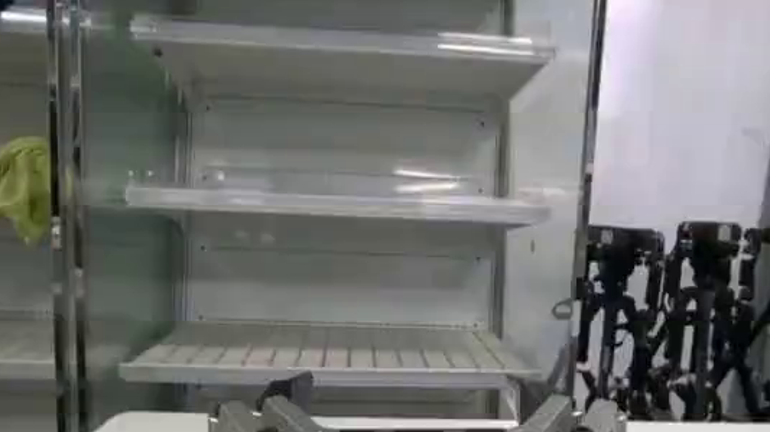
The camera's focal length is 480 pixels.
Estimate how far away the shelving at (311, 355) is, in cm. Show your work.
Physical size ≈ 87.3 cm
Opposite edges: (145, 352), (519, 359)
Size in the image = √((519 − 145)² + (359 − 352)²) = 374 px
Distance = focal length × physical size / size in the image = 480 × 87.3 / 374 = 112.0 cm
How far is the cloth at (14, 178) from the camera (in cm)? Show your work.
Physical size ≈ 17.0 cm
Opposite edges: (14, 140), (14, 224)
Size in the image = 224 − 140 = 84 px
Distance = focal length × physical size / size in the image = 480 × 17.0 / 84 = 97.1 cm
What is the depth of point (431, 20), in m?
1.354
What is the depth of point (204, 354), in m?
1.090
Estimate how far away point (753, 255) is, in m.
1.408
